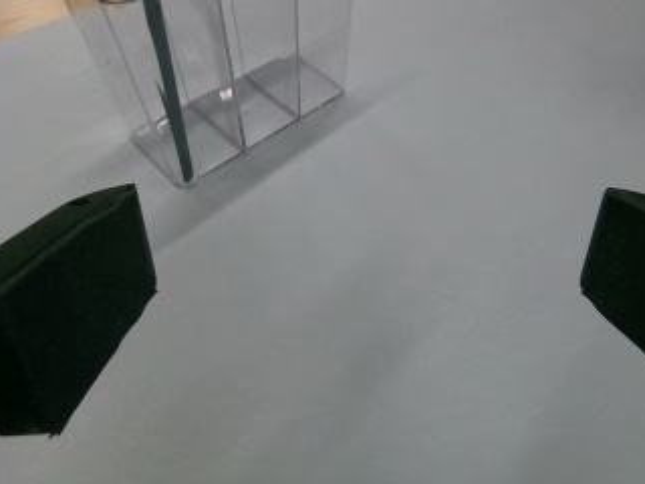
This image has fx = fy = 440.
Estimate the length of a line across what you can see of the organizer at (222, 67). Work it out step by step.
Real span ~ 13.2 cm
Edges: (113, 93), (341, 93)
Span in the image = 341 - 113 = 228 px
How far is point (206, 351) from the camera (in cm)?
18.8
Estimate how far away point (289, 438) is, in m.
0.170
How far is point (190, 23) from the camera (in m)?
0.174
